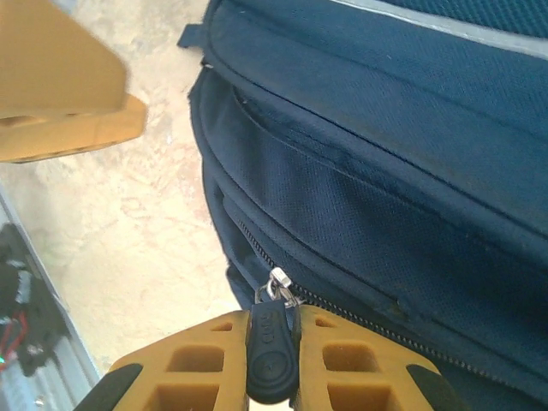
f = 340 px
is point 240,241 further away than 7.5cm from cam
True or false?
true
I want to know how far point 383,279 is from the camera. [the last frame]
11.9cm
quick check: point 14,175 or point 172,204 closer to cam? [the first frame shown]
point 172,204
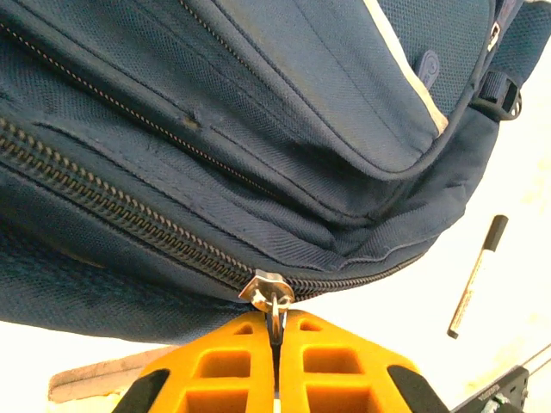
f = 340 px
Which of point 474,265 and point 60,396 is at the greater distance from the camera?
point 474,265
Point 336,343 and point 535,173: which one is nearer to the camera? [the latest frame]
point 336,343
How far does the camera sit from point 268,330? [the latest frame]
8.0cm
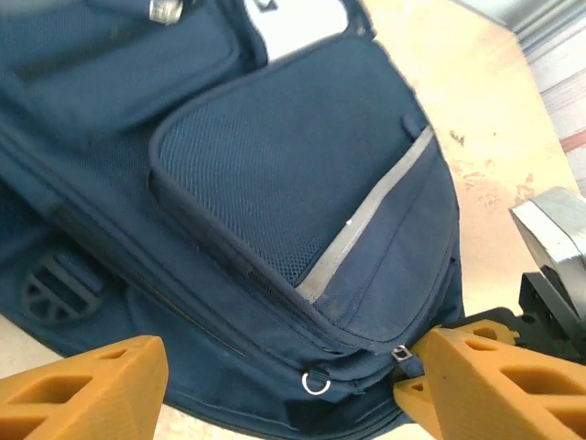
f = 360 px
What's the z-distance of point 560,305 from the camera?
16.2cm
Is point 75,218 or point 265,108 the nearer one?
point 75,218
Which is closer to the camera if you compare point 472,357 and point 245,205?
point 472,357
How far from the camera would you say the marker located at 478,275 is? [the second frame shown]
35.8cm
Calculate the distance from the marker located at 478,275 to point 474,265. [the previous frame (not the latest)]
1.5cm
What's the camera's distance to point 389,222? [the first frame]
12.1cm
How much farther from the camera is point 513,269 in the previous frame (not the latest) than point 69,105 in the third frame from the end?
32.9cm
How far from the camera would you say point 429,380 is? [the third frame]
9.2cm
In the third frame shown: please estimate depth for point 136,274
14.9cm
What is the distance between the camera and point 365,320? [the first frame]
12.0cm
